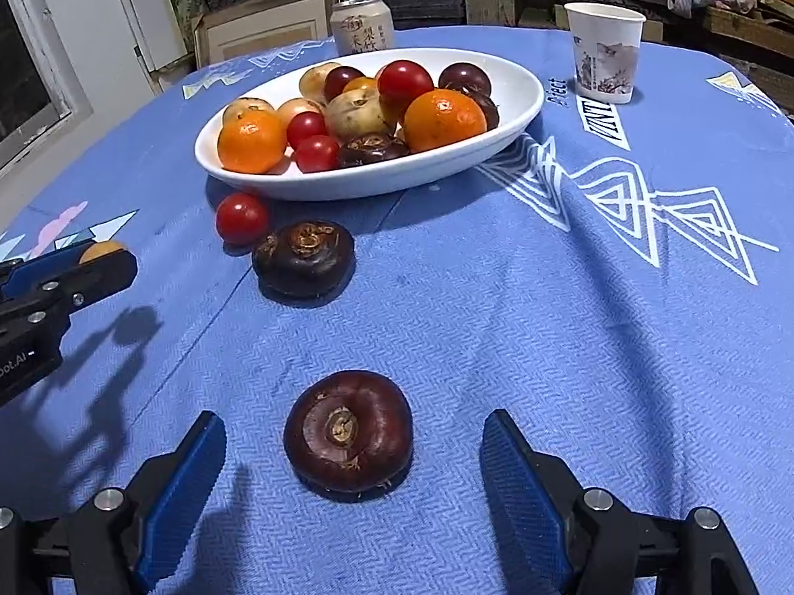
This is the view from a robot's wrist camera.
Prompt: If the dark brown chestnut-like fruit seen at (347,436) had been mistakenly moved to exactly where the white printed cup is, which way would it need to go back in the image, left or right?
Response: Left

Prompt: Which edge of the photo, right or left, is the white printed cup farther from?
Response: Left

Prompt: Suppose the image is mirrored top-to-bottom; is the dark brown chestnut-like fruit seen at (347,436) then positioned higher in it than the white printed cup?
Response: Yes

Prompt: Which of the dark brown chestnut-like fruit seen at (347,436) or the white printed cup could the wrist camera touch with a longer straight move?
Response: The white printed cup

